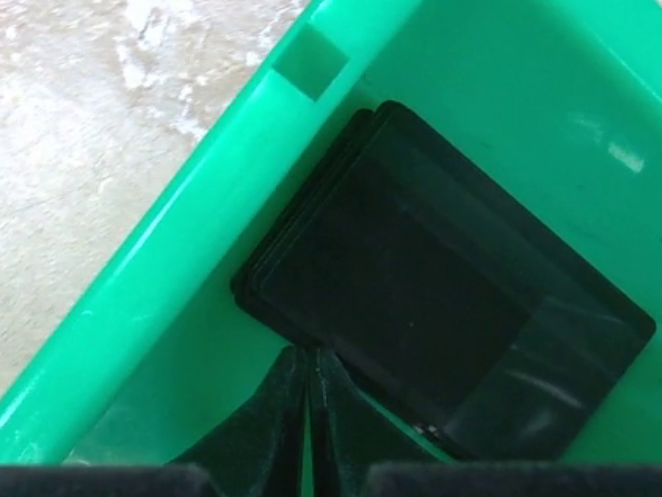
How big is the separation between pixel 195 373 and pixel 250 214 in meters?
0.083

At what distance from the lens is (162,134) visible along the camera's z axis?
14.8cm

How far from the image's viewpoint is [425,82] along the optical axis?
130 mm

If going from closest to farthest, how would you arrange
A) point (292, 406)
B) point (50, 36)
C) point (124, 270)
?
point (124, 270) → point (292, 406) → point (50, 36)

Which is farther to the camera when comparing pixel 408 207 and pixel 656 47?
pixel 408 207

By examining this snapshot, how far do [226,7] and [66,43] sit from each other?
0.125ft

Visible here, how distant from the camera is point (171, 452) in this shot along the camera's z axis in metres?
0.149

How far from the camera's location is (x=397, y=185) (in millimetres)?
145

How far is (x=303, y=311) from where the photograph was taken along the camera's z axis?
0.468 feet

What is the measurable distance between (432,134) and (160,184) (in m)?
0.065

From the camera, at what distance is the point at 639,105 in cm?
9.5

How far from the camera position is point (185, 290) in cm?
7.6

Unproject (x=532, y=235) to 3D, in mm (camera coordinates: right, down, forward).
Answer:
(49, -3, 151)

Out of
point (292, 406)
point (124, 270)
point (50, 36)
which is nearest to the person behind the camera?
point (124, 270)

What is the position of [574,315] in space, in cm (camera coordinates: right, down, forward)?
(6.1, 1.7, 15.4)

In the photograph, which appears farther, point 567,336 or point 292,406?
point 567,336

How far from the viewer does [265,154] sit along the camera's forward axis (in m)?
0.077

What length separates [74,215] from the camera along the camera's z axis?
0.475 ft

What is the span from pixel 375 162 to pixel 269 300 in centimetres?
4.0

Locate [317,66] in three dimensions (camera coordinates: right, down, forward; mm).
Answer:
(-2, -22, 78)

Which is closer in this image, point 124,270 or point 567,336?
point 124,270

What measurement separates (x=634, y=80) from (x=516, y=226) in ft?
0.205

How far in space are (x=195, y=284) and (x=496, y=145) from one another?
8.2 centimetres
